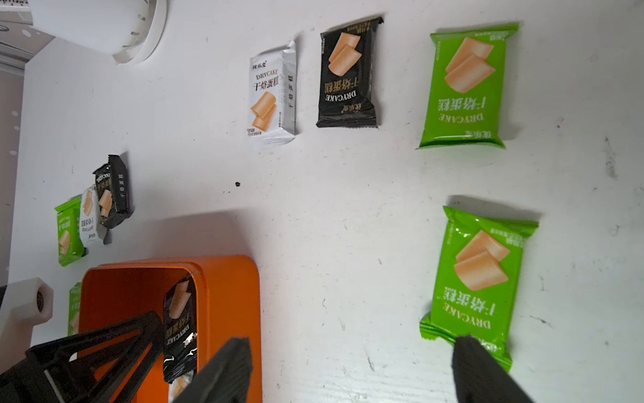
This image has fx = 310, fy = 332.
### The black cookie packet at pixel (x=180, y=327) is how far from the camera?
Its depth is about 287 mm.

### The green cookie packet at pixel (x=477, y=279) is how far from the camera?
Its depth is about 178 mm.

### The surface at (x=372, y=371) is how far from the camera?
Its depth is about 229 mm.

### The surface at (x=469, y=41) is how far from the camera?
Its depth is about 182 mm.

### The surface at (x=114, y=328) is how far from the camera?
Its depth is about 276 mm.

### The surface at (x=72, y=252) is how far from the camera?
Its depth is about 461 mm.

